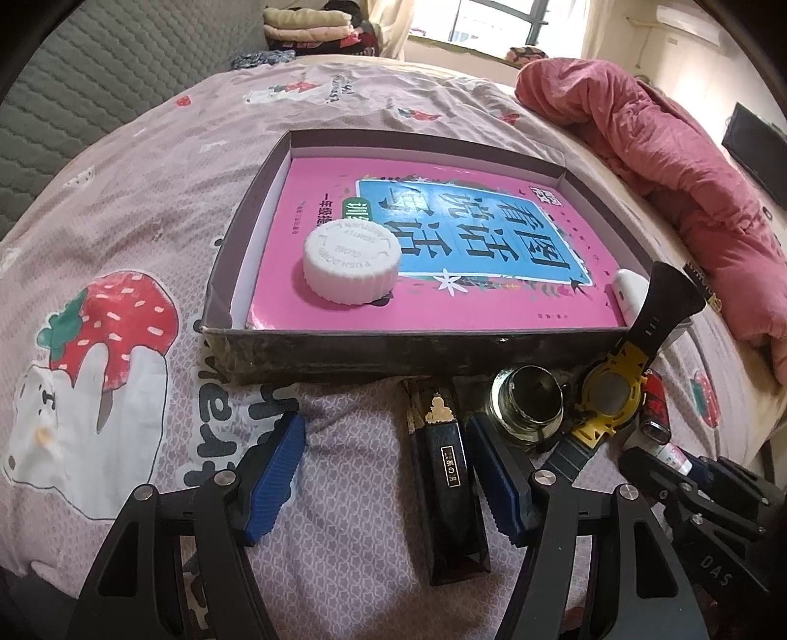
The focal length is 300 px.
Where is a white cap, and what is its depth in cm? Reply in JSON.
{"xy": [352, 264], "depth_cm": 13.8}
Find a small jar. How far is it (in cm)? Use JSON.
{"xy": [529, 401], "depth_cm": 10.9}
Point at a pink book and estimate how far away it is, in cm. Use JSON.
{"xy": [492, 276], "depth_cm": 17.2}
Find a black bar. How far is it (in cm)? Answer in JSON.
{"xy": [450, 485], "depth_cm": 9.8}
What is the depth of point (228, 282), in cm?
12.1
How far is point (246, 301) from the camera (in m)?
0.134
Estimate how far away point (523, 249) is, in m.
0.196
